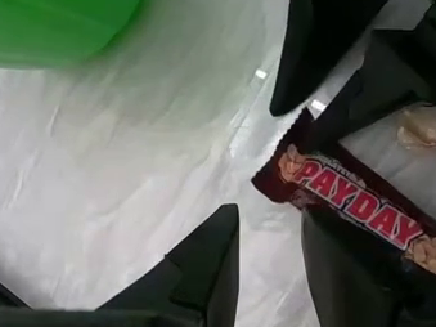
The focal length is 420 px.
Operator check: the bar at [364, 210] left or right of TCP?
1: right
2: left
1

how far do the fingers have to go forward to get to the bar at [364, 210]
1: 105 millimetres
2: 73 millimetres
2

